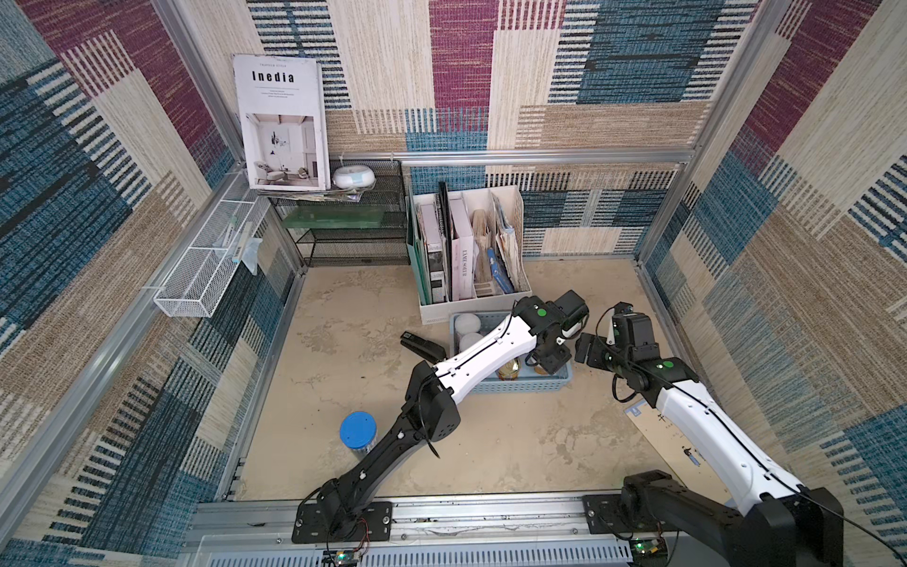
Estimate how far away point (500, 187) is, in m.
1.059
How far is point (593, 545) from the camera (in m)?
0.727
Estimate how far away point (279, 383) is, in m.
0.961
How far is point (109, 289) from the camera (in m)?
0.588
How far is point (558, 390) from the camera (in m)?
0.927
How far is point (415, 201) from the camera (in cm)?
102.6
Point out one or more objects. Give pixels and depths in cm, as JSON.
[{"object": "black stapler", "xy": [429, 350], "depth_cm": 96.1}, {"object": "Inedia magazine", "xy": [285, 115], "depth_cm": 78.2}, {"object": "green folder", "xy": [418, 251], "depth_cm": 86.7}, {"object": "green cutting mat", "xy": [304, 217], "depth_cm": 99.4}, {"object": "white round device", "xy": [346, 176], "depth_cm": 89.6}, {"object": "pink book", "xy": [461, 225], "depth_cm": 96.4}]
